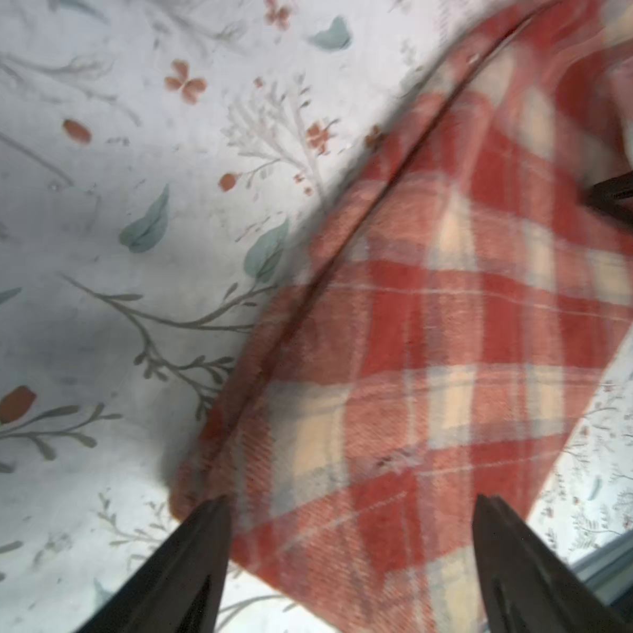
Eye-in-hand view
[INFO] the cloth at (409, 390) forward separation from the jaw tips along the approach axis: 7.8 cm
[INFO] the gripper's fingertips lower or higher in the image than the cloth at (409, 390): lower
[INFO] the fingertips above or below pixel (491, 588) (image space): above
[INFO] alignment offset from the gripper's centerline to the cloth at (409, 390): 3.1 cm to the right / 2.1 cm down
